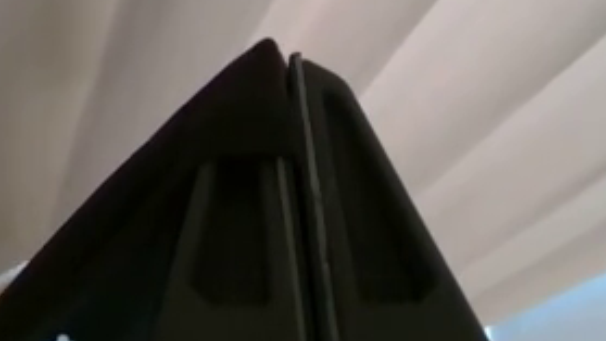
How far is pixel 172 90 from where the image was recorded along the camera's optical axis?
2.547ft

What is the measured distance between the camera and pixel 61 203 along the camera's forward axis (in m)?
1.115

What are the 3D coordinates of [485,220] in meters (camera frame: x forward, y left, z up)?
(1.094, -0.268, -0.072)

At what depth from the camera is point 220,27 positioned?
0.677 meters

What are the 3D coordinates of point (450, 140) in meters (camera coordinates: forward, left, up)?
(0.909, -0.183, 0.040)

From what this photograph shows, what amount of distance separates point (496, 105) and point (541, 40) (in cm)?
11.7

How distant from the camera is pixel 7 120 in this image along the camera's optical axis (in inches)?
31.25

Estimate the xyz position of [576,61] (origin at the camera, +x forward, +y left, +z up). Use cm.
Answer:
(77.0, -28.6, 11.6)

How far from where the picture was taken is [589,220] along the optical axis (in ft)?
3.602

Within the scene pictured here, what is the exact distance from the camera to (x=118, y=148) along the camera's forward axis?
2.990 feet

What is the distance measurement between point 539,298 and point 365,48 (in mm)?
793

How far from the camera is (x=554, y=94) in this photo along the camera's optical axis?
2.692 ft

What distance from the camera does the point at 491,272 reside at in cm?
126.6

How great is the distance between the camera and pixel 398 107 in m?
0.836

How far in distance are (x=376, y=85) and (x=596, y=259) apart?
0.620 m
